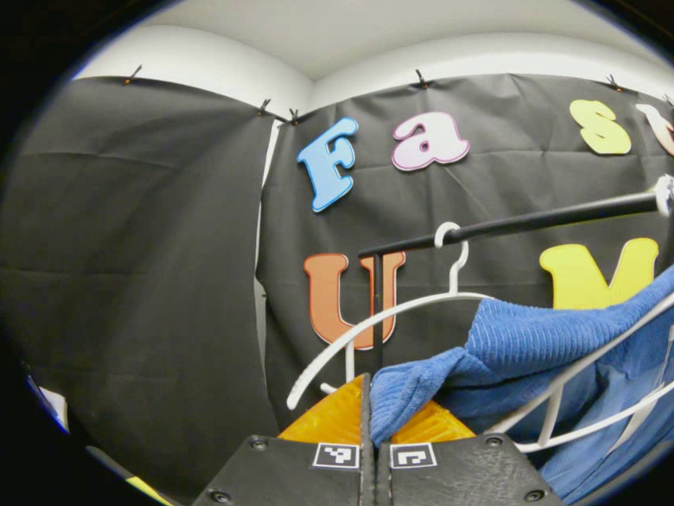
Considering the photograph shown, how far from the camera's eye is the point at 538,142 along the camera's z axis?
1.368 ft

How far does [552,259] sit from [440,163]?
0.364m

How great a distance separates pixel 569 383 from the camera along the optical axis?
0.078 m

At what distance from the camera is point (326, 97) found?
51.73 inches

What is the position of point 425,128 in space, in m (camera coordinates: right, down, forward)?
(0.222, -0.388, 0.582)

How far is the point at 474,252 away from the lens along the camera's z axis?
0.482 metres

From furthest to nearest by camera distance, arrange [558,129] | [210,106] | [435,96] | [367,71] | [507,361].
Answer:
1. [367,71]
2. [210,106]
3. [435,96]
4. [558,129]
5. [507,361]

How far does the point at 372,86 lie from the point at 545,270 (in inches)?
52.44

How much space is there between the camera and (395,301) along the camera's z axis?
1.847 feet

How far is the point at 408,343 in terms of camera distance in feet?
1.730

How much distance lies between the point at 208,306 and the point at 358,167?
0.595 metres

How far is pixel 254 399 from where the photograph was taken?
0.632 meters

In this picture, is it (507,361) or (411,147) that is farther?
(411,147)

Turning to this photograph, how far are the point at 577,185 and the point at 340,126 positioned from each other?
0.685 metres

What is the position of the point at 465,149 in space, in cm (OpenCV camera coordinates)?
(30.0, -29.3, 51.7)

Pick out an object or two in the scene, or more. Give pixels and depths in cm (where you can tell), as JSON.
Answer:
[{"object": "blue ribbed garment", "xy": [547, 338], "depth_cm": 8.5}, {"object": "tilted white hanger", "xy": [597, 358]}, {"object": "black rail", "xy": [547, 215], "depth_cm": 14.9}, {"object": "empty white hanger", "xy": [344, 341]}]

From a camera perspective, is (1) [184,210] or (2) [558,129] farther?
(1) [184,210]

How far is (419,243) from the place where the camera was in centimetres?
29.1
